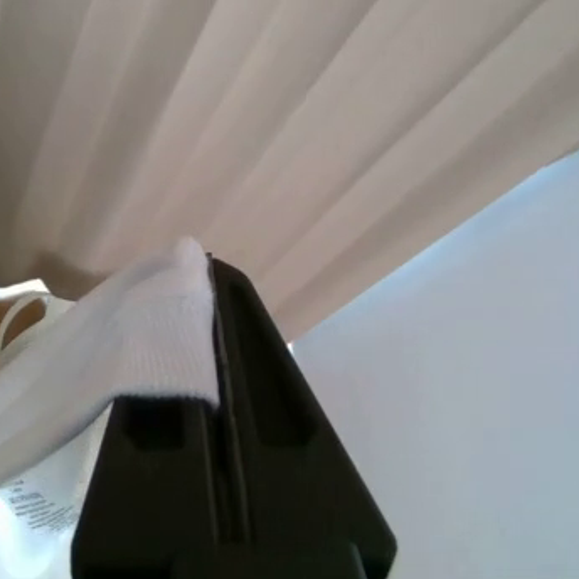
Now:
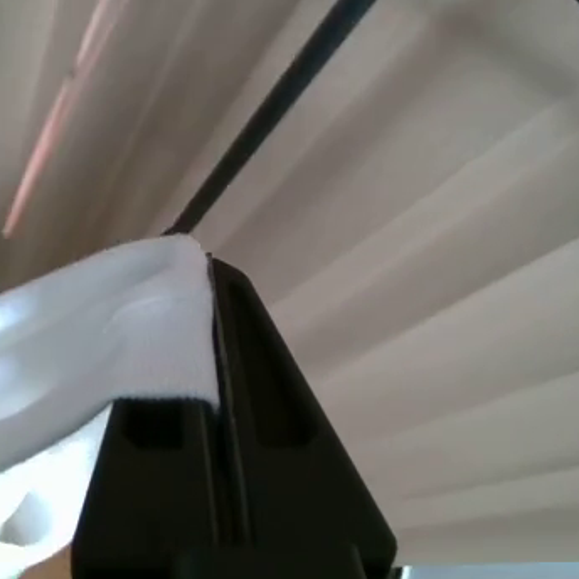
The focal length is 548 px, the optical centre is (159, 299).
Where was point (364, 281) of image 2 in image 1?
[119, 52]
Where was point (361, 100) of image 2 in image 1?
out of view
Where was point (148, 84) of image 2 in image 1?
out of view
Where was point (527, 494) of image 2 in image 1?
[341, 223]
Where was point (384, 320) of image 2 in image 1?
[152, 86]
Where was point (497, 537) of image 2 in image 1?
[339, 281]
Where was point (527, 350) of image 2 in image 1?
[275, 65]
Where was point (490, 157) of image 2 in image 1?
out of view
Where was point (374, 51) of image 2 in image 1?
out of view
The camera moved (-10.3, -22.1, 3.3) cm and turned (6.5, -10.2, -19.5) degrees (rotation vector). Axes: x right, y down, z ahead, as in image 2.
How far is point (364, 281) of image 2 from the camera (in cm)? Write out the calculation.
Same point in image 1: (119, 52)
Lens distortion: small
With the camera's turn undone = (119, 52) rotated by (-6.5, 10.2, 19.5) degrees = (287, 136)
Disparity in y = 136 − 281 = -145 px
Pixels from centre = 136 − 299 = -163 px
Depth = (focal length × move down − pixels from centre × move ahead) / disparity = (548 × (-22.1) − (-163) × 3.3) / (-145) = (-12110.8 − (-537.9)) / (-145) = -11572.9 / (-145) = 79.8 cm
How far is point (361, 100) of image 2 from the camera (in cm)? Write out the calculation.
Same point in image 1: out of view, so can't triangulate
Depth by eye ≈ 62.4 cm
